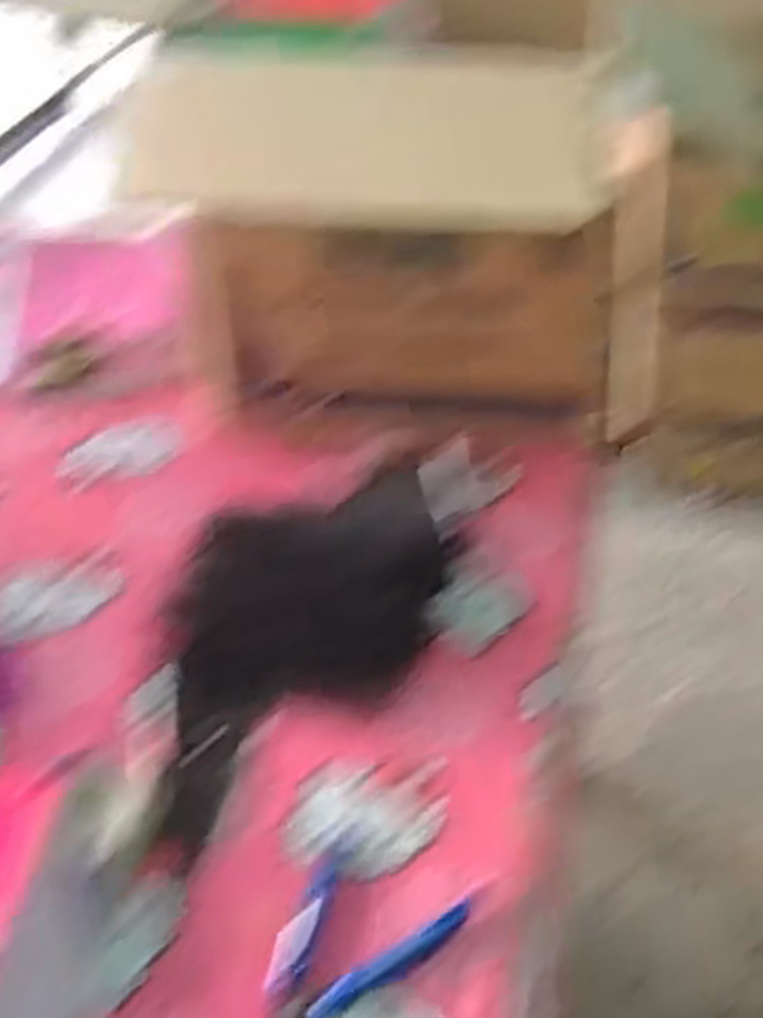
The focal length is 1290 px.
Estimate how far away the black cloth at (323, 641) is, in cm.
80.3
